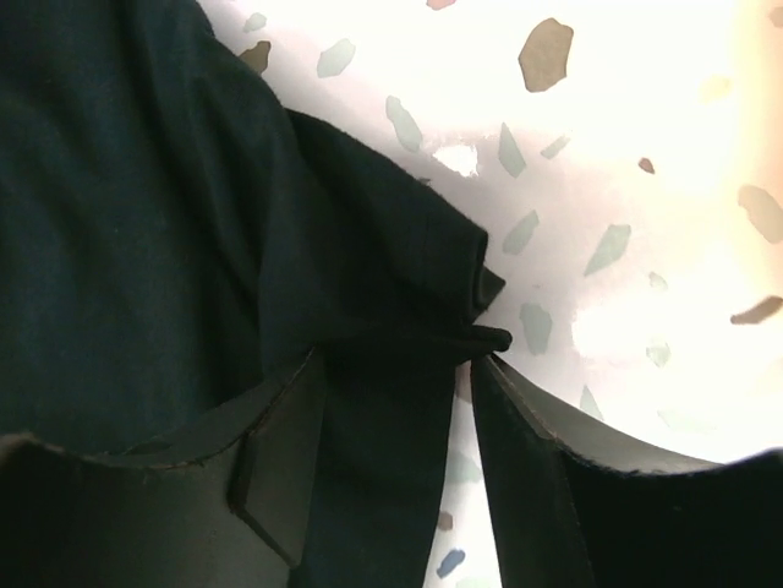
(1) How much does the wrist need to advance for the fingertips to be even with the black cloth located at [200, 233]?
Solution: That'd be 3.9 centimetres.
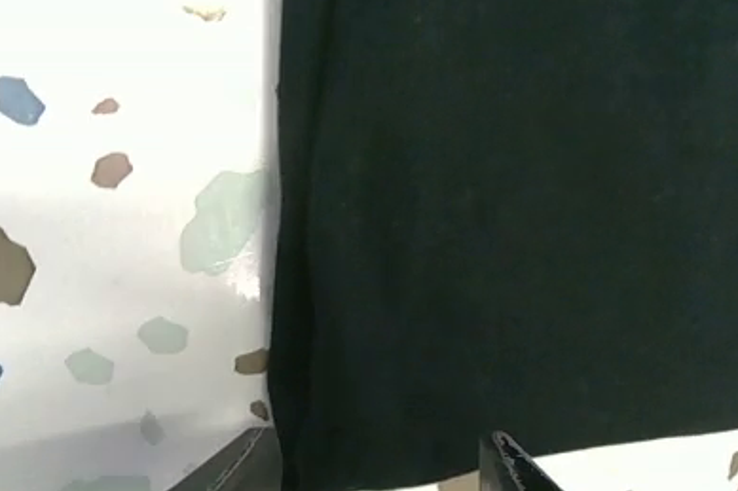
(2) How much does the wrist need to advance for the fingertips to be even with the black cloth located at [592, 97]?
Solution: That'd be 10.3 centimetres.
